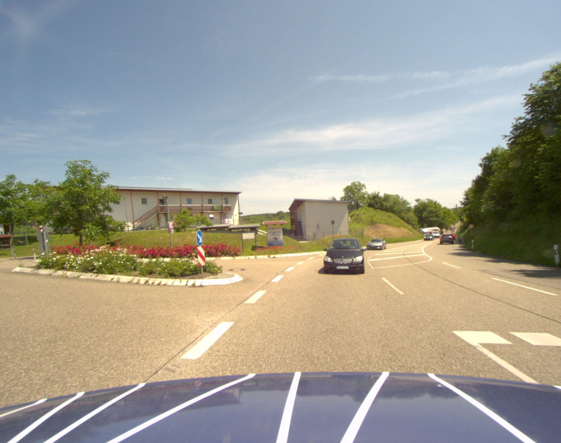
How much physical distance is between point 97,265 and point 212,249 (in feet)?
27.5

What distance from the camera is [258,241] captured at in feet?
80.1

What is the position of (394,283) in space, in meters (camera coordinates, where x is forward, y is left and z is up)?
(7.93, -3.67, -2.00)

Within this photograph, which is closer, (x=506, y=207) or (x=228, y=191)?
(x=506, y=207)

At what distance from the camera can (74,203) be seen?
22844mm

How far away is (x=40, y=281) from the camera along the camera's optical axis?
10.9m

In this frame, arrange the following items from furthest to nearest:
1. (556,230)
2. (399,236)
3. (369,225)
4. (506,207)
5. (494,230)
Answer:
(399,236) → (369,225) → (494,230) → (506,207) → (556,230)

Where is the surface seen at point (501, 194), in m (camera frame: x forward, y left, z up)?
(24.54, -21.97, 2.68)

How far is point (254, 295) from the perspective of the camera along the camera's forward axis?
7.79 metres

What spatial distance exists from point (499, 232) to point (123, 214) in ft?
161

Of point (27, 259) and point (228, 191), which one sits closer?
point (27, 259)

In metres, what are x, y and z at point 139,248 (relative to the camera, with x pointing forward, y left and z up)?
(19.95, 10.34, -2.05)

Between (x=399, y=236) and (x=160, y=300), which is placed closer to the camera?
(x=160, y=300)

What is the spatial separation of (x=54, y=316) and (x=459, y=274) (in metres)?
12.3

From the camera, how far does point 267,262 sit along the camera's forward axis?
1722cm

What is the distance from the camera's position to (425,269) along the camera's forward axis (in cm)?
1074

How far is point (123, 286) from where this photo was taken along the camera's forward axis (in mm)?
9468

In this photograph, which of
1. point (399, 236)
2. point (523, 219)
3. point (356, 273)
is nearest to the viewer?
point (356, 273)

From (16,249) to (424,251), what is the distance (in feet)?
119

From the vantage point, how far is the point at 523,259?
13318 mm

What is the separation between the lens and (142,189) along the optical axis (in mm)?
42935

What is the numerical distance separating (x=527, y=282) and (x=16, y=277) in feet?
63.8

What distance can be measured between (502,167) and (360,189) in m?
51.1
